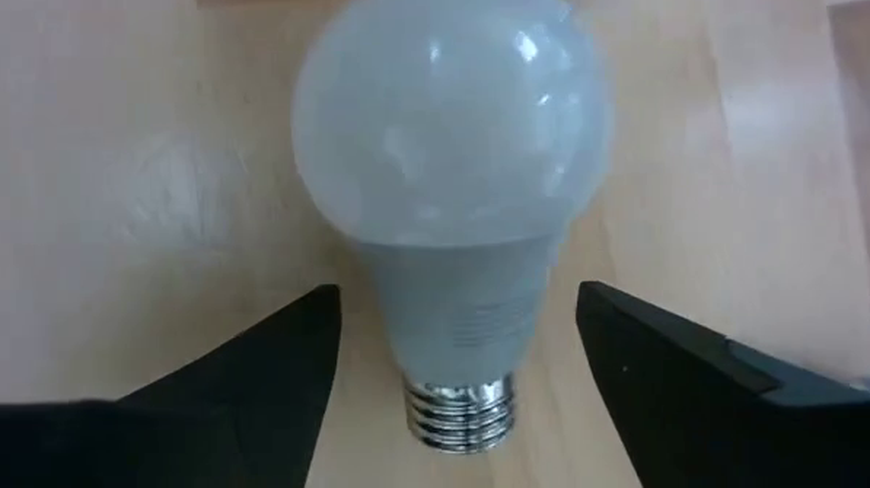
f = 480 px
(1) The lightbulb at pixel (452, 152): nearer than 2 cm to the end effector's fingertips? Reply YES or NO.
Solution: NO.
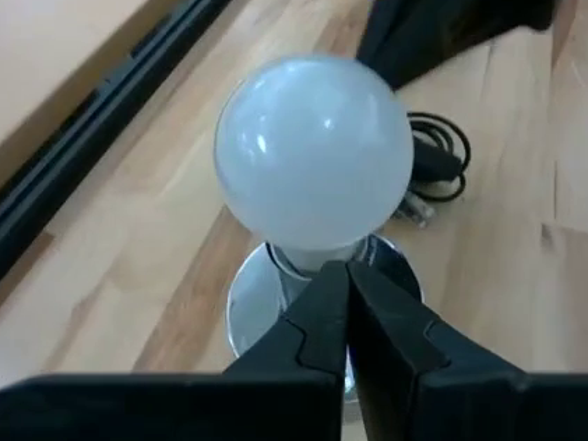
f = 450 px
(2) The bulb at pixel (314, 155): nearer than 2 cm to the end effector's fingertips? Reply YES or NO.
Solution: NO.
